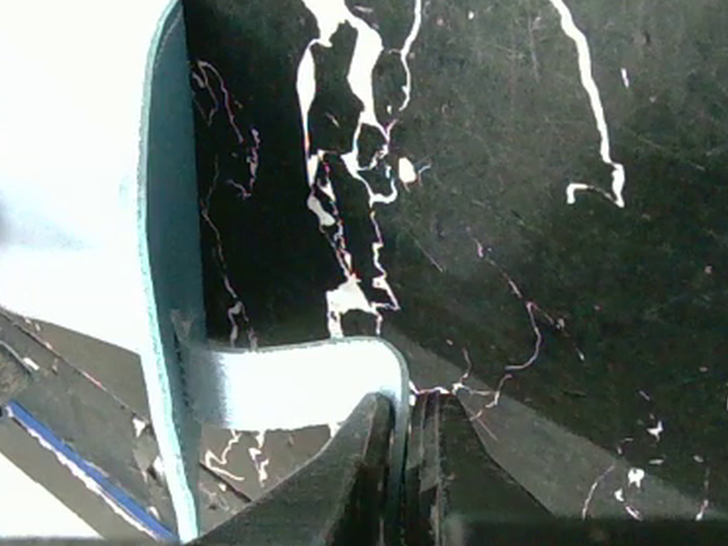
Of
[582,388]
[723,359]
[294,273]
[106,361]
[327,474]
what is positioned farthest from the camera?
[106,361]

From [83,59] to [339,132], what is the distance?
0.067 m

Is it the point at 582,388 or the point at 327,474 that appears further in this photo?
the point at 582,388

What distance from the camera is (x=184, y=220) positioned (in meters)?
0.186

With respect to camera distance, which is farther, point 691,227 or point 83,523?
point 83,523

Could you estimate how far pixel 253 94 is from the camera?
0.545 ft

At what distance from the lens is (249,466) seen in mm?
248

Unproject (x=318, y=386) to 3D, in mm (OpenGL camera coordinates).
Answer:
(-9, -24, -163)

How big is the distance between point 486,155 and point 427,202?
1.8cm

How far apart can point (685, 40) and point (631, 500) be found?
0.088m

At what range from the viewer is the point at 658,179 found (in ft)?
0.370

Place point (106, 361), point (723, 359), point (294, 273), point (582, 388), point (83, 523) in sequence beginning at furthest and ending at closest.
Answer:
1. point (83, 523)
2. point (106, 361)
3. point (294, 273)
4. point (582, 388)
5. point (723, 359)

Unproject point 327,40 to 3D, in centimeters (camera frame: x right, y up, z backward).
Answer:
(-0.6, 4.3, -14.6)

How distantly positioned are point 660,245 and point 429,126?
46mm

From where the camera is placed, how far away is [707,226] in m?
0.111

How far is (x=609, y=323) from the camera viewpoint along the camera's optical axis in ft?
0.428

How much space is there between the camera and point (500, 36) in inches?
4.76

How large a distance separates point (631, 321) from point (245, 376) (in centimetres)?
8.5

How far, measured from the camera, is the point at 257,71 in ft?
0.532

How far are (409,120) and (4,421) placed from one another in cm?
33.6

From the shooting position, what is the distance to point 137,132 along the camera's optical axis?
0.537 ft

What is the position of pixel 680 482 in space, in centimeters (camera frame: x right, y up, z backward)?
(5.8, -3.9, -13.5)
